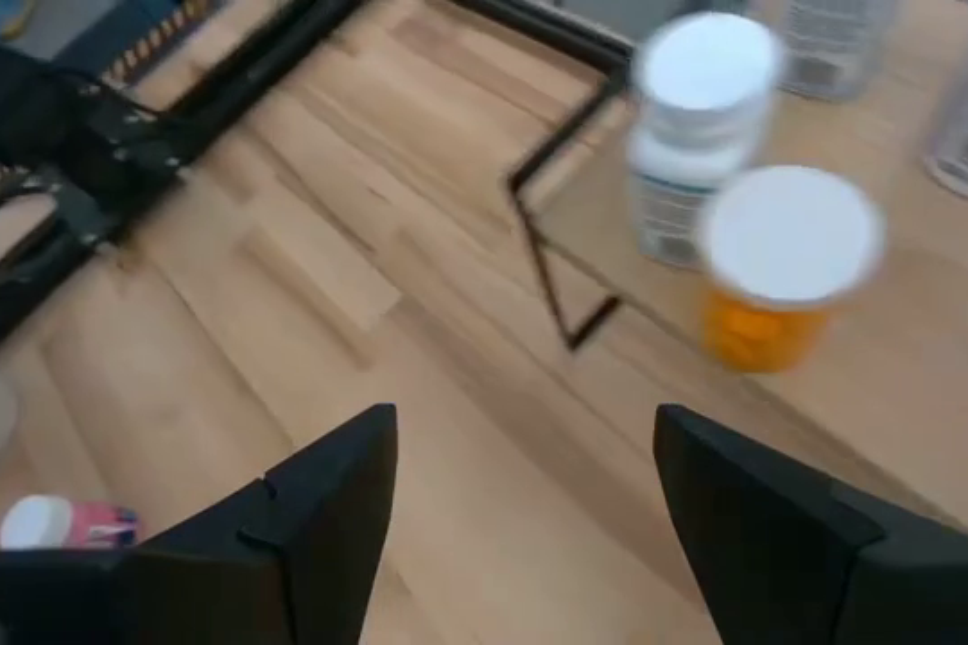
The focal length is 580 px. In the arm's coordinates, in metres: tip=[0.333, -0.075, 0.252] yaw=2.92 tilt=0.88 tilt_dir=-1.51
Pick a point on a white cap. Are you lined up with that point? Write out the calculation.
White cap: pixel (791, 233)
Where the gripper would land if lowered vertically: (641, 558)
Error right in the image ~ 0.065 m
Error up in the image ~ 0.064 m
Image right, in the arm's axes = (cos(yaw), sin(yaw)) = (cos(2.92), sin(2.92)) = (-0.976, 0.220)
Image up, in the arm's axes = (-sin(yaw), cos(yaw)) = (-0.220, -0.976)
Move = error right * image right + error up * image up = 0.065 * (-0.976, 0.220) + 0.064 * (-0.220, -0.976) = (-0.078, -0.048) m
Target = tip + move = (0.333, -0.075) + (-0.078, -0.048) = (0.255, -0.123) m
Distance to move = sqrt((-0.078)**2 + (-0.048)**2) = 0.092 m
Lined up (within 0.02 m)? 0.092 >= 0.02, so no
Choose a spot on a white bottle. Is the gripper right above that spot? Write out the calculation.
White bottle: pixel (707, 63)
Where the gripper would land if lowered vertically: (641, 558)
Error right in the image ~ 0.051 m
Error up in the image ~ 0.115 m
Image right, in the arm's axes = (cos(yaw), sin(yaw)) = (cos(2.92), sin(2.92)) = (-0.976, 0.220)
Image up, in the arm's axes = (-sin(yaw), cos(yaw)) = (-0.220, -0.976)
Move = error right * image right + error up * image up = 0.051 * (-0.976, 0.220) + 0.115 * (-0.220, -0.976) = (-0.075, -0.101) m
Target = tip + move = (0.333, -0.075) + (-0.075, -0.101) = (0.258, -0.176) m
Distance to move = sqrt((-0.075)**2 + (-0.101)**2) = 0.126 m
Lined up (within 0.02 m)? 0.126 >= 0.02, so no
